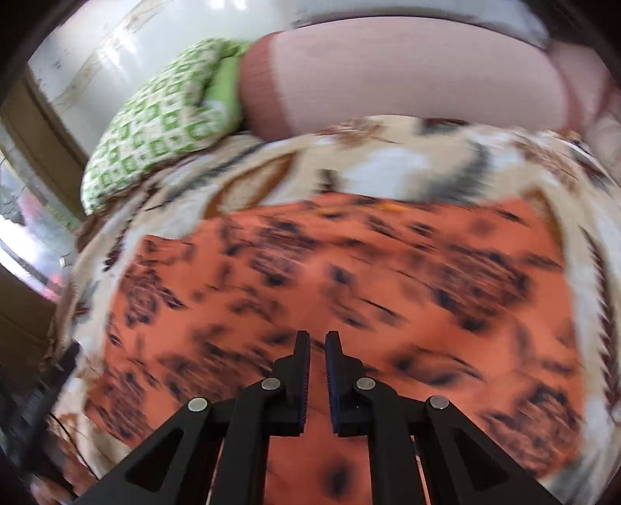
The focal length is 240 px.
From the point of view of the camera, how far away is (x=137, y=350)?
0.613ft

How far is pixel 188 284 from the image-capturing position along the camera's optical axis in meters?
0.206

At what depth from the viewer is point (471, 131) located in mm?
263

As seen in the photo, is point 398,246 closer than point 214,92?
Yes

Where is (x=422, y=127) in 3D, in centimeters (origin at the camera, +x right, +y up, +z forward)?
(16.6, 22.5, 29.2)

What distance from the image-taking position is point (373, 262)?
176 mm

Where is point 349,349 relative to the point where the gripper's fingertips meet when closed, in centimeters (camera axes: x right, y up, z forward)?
(2.1, -1.2, 1.9)

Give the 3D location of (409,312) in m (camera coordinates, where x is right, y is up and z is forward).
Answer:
(0.063, -0.025, 0.149)

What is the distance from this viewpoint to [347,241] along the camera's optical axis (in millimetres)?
193

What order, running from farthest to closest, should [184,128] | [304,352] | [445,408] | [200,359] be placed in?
[184,128] → [200,359] → [304,352] → [445,408]

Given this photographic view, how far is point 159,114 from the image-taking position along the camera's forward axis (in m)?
0.276

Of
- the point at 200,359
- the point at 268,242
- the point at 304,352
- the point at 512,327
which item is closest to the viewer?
the point at 304,352

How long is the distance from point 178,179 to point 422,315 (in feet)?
1.367

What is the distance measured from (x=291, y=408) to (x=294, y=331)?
3.83 inches

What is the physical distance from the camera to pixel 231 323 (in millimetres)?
182

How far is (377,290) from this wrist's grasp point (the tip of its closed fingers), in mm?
59

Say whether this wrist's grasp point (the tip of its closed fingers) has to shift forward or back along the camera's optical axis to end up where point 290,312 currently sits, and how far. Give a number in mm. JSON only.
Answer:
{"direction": "forward", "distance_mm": 47}

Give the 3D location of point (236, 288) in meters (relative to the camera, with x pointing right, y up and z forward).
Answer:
(-0.067, -0.013, 0.198)

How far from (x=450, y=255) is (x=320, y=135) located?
29.0cm

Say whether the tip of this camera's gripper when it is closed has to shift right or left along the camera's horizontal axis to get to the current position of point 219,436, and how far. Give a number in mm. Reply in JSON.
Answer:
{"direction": "left", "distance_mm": 34}

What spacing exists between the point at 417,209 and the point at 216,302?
0.199m

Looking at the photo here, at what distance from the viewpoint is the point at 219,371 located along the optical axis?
164 millimetres

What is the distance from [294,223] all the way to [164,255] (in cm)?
16.6

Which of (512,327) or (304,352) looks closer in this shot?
(304,352)

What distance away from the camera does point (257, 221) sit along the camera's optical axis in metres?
0.233

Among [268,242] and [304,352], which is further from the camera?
[268,242]

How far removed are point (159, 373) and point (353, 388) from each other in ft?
0.631
